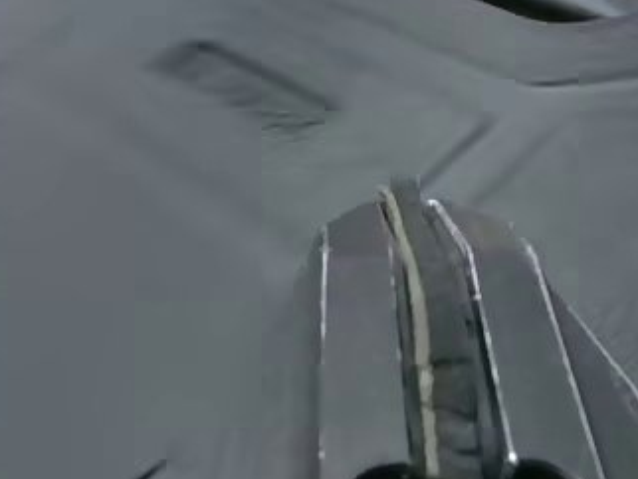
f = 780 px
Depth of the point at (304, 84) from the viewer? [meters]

Somewhere near 0.184 m.

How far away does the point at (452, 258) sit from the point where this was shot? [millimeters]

Roughly 72 mm from the viewpoint.

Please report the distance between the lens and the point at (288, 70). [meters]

About 0.189 m.

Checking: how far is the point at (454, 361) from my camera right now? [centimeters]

It's 6.2 cm away.

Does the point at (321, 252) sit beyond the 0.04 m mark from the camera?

yes

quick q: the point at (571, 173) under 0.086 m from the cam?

no

